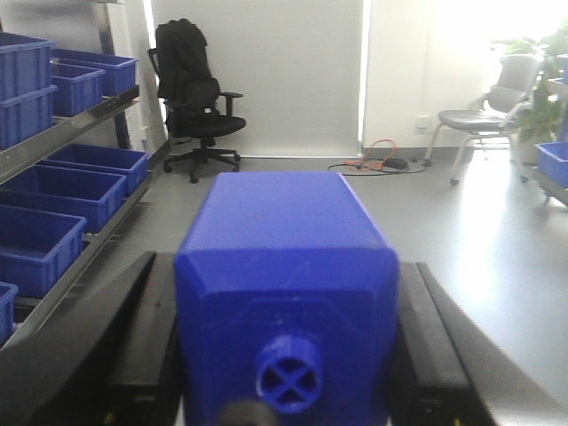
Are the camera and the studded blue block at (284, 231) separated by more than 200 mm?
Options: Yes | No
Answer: No
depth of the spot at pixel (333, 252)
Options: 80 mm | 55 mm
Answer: 80 mm
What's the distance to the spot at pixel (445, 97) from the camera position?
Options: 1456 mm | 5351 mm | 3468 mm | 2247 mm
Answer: 3468 mm
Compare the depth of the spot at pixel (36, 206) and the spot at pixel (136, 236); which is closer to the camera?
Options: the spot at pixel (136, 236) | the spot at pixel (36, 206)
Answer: the spot at pixel (36, 206)
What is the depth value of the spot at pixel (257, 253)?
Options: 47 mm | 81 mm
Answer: 81 mm
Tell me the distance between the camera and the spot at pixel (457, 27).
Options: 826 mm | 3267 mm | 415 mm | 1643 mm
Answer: 3267 mm
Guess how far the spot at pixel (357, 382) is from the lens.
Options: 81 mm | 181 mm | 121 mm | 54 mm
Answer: 81 mm
